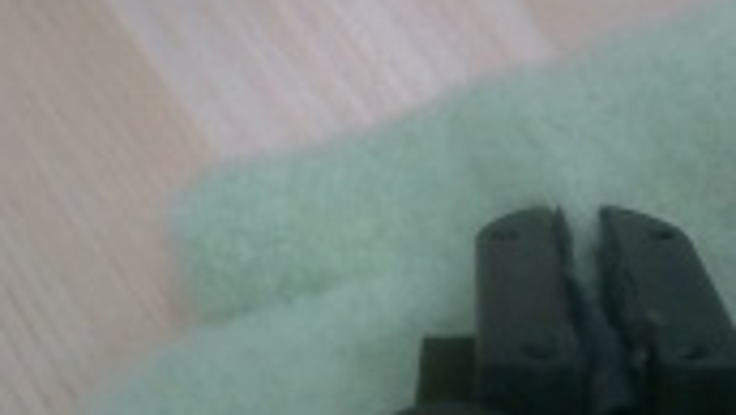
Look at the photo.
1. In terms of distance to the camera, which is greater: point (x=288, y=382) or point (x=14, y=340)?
point (x=14, y=340)
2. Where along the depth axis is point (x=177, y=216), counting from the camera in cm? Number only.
13.5
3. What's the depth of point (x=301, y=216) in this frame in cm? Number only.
11.4
